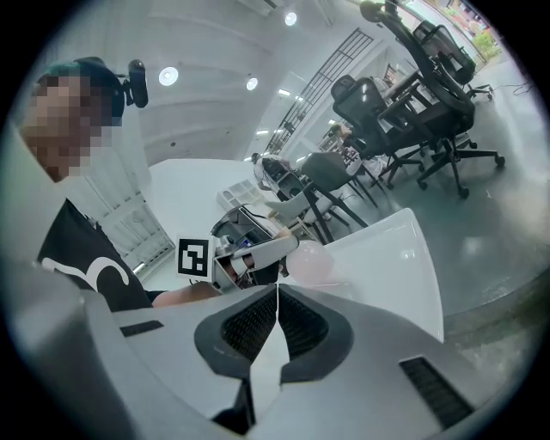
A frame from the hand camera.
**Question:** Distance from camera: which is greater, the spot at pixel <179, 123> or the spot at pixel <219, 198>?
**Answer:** The spot at pixel <179, 123>

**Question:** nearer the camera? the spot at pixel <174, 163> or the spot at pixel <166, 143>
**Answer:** The spot at pixel <174, 163>

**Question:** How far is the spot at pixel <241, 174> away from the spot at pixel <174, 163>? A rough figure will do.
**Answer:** Approx. 1.8 metres

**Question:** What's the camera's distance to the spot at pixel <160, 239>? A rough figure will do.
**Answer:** Approx. 2.9 metres

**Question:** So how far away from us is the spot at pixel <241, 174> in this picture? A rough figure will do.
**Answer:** Approx. 3.5 metres

